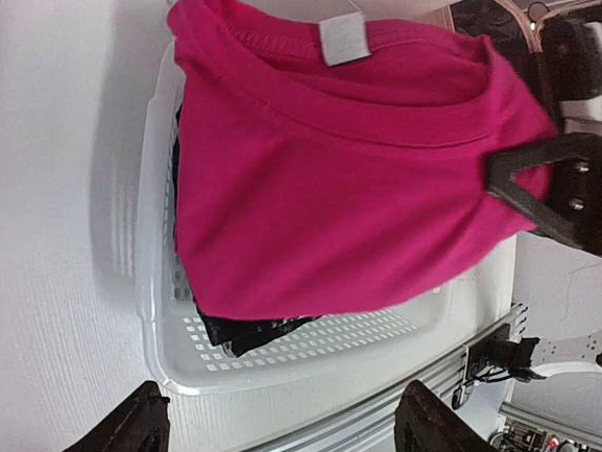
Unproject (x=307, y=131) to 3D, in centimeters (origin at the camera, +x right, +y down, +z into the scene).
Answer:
(0.3, -4.4, 16.2)

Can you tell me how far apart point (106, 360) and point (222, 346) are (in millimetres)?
121

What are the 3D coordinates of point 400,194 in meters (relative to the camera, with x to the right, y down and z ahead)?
(0.046, -0.014, 0.161)

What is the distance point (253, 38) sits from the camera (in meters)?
0.161

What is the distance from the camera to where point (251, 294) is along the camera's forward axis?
193mm

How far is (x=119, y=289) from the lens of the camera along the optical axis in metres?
0.289

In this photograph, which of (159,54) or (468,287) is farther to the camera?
(468,287)

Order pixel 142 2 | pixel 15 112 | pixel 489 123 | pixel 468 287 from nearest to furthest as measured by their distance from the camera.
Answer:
pixel 489 123 < pixel 15 112 < pixel 142 2 < pixel 468 287

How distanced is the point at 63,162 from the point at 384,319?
364 mm

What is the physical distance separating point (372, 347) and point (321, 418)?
181mm

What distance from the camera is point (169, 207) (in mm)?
219

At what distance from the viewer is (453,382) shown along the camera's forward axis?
2.013ft

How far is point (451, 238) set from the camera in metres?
0.168

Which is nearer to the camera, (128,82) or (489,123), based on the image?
(489,123)

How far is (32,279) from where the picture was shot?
0.243 metres

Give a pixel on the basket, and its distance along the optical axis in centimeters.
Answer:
(274,366), 27.3 centimeters

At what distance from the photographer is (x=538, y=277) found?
2.413ft

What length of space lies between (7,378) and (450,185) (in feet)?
1.237

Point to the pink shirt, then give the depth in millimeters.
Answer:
(347, 173), 163 millimeters
